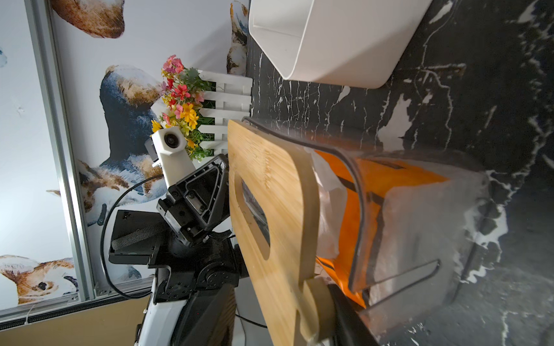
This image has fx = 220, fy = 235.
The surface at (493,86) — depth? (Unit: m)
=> About 0.12m
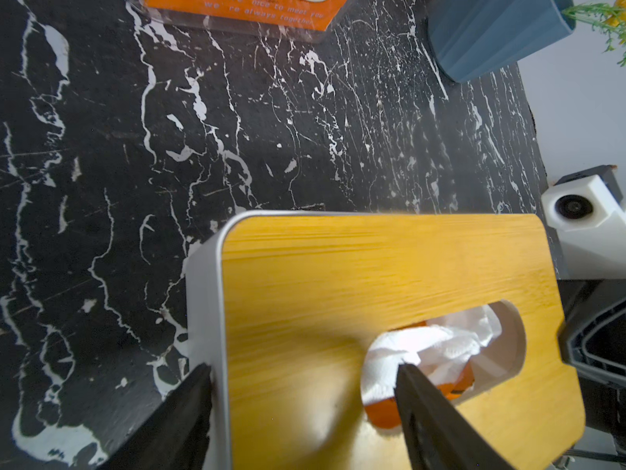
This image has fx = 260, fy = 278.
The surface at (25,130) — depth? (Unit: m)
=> About 0.12m
